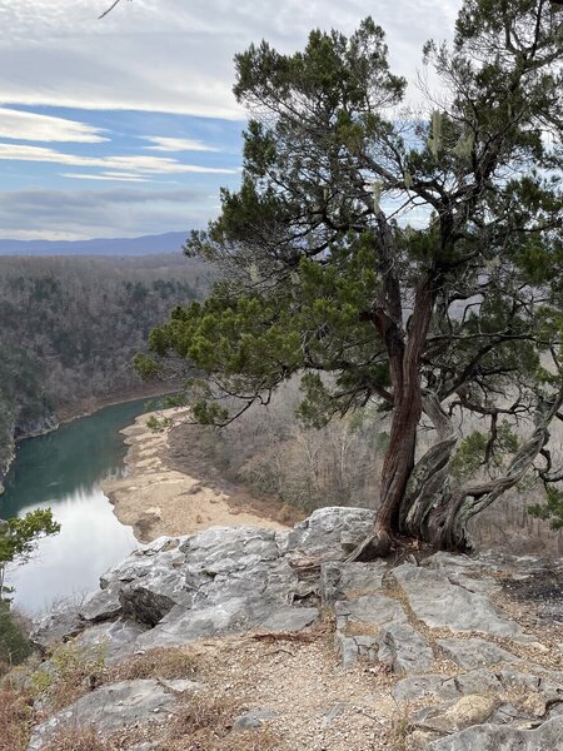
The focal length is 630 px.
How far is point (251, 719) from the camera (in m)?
3.80
